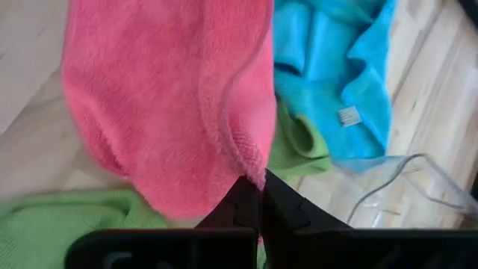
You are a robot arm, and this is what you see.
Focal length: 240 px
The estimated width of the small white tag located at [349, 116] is 0.02 meters.
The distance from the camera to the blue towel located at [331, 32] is 0.28 meters.
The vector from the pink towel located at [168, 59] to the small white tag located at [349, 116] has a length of 0.20 meters.
